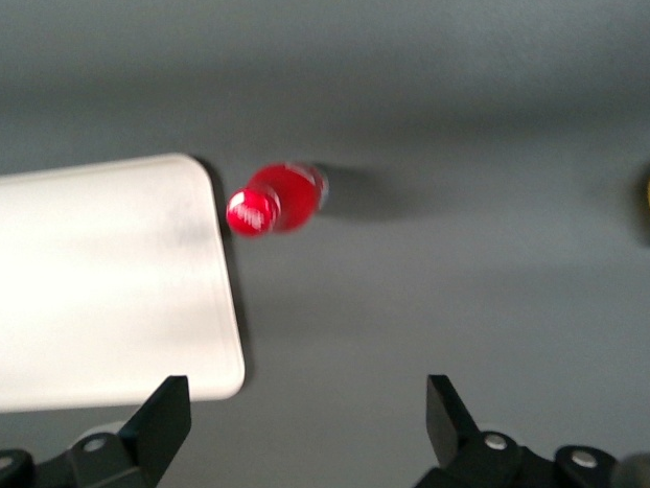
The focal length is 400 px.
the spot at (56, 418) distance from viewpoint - 48 cm
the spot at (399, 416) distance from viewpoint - 44 cm
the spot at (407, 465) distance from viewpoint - 45 cm
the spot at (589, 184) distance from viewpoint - 37 cm
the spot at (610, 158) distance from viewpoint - 37 cm
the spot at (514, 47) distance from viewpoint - 35 cm
